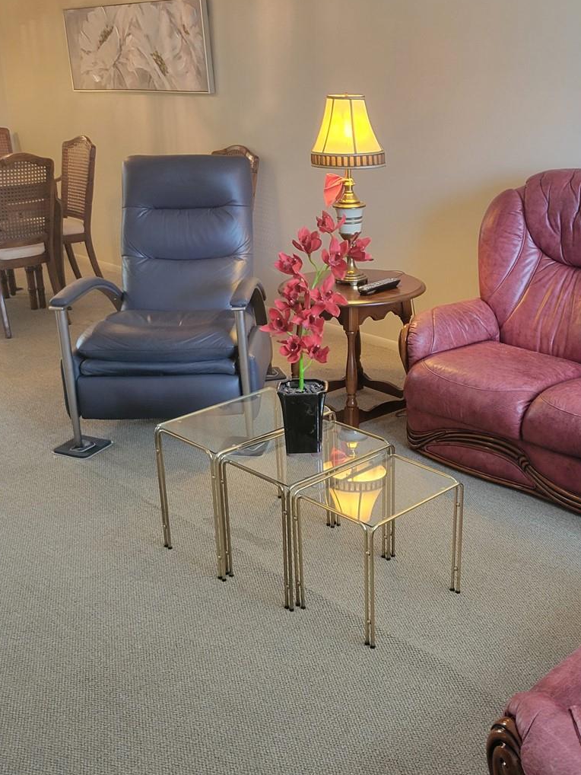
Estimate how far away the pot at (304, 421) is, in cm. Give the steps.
Endpoints: (302, 378), (305, 453)
Actual size ~ 21.4 cm
Size in pixels = sqrt((305 - 302)**2 + (453 - 378)**2) = 75 px
Focal length ~ 910 px
Distance from the camera = focal length * actual size / size in pixels = 910 * 21.4 / 75 = 259.7 cm
